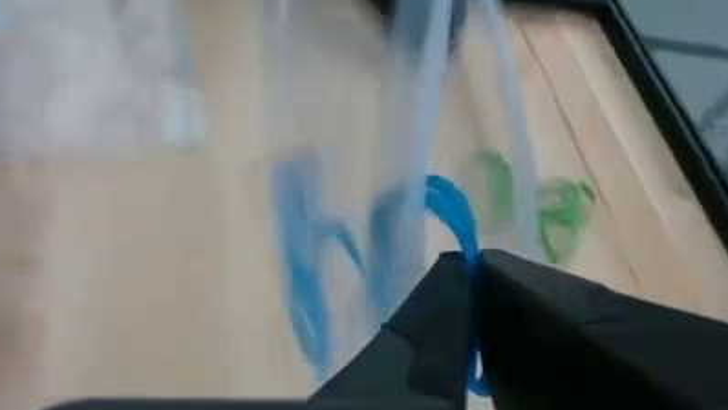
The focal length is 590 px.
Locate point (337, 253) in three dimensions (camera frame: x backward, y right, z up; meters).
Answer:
(-0.342, -0.014, -0.027)

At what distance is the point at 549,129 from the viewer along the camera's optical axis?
0.451 metres

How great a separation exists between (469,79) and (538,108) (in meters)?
0.061

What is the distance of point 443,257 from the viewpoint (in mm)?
102

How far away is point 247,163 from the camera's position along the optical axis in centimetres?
35.6

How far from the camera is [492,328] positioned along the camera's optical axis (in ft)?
0.260

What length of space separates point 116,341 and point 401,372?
25.4cm

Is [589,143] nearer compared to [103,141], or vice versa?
[103,141]

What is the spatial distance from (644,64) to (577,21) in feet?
0.258

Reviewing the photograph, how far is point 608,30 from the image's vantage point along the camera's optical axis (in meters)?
0.547

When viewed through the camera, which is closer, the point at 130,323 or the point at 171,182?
the point at 130,323

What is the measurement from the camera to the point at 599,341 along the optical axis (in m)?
0.059

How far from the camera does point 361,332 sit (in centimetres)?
31.6

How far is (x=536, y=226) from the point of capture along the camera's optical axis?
15.44 inches

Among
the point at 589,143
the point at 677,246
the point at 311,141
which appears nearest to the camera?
the point at 311,141

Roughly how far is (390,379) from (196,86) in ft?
1.124

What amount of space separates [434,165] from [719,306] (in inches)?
8.93

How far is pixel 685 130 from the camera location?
0.475 meters

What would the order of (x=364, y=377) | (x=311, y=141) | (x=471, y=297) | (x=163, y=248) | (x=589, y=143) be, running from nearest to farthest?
(x=364, y=377) < (x=471, y=297) < (x=163, y=248) < (x=311, y=141) < (x=589, y=143)

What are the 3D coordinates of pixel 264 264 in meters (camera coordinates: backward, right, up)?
(-0.325, -0.052, -0.031)

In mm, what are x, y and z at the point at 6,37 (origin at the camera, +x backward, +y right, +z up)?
(-355, -207, 98)

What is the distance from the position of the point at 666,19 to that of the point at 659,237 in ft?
6.565

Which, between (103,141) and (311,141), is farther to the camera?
(311,141)
